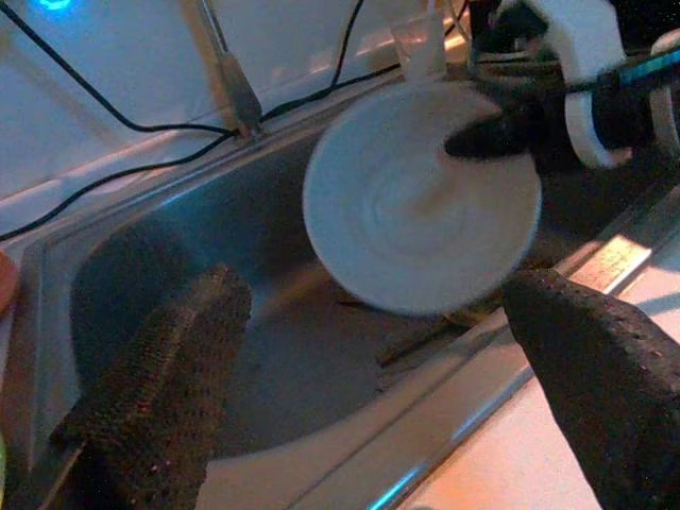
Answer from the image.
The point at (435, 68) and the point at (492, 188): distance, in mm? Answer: 335 millimetres
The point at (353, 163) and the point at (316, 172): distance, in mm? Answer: 27 millimetres
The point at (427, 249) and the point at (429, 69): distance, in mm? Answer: 344 millimetres
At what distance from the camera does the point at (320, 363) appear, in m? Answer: 0.421 metres
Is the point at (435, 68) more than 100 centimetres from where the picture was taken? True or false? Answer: false
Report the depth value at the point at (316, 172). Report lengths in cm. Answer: 27.5 centimetres
